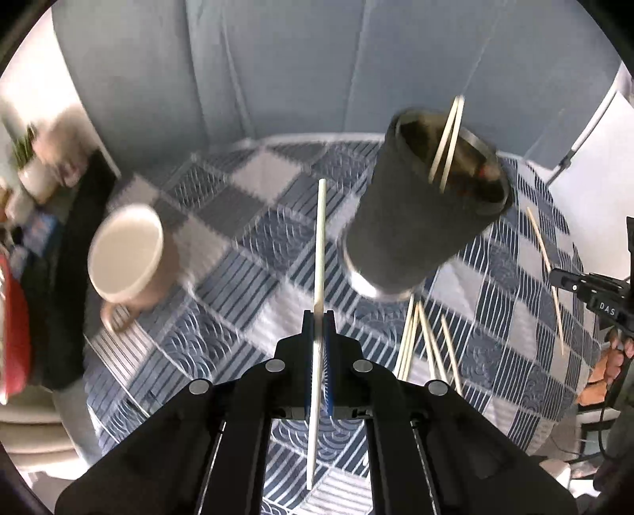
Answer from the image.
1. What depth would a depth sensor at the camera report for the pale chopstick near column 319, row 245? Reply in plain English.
From the viewpoint of this photo, the pale chopstick near column 319, row 245 is 14.5 cm away.
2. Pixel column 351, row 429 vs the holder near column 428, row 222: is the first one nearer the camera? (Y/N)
N.
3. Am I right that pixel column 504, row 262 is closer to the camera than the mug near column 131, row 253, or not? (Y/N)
N.
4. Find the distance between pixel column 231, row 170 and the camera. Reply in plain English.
By my estimate, pixel column 231, row 170 is 31.8 cm from the camera.
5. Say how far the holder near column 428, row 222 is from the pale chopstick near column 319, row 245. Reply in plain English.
The actual distance between the holder near column 428, row 222 and the pale chopstick near column 319, row 245 is close to 7.4 cm.
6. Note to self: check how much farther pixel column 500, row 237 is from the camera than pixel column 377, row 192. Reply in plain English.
In this image, pixel column 500, row 237 is behind pixel column 377, row 192 by roughly 15.2 cm.
